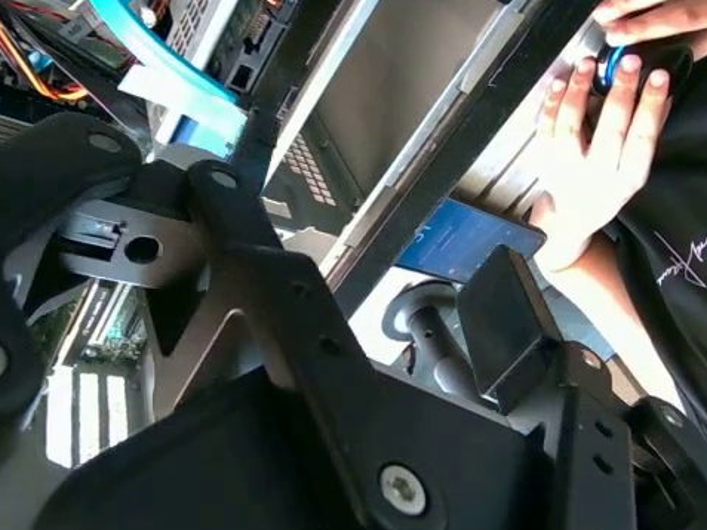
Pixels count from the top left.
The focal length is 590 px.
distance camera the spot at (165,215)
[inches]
3.9 inches
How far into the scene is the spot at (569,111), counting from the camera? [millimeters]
428 millimeters
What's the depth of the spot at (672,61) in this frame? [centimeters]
39.0 centimeters
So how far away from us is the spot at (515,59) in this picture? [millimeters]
196 millimeters
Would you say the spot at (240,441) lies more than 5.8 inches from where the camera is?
No
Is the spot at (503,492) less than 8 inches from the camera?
Yes
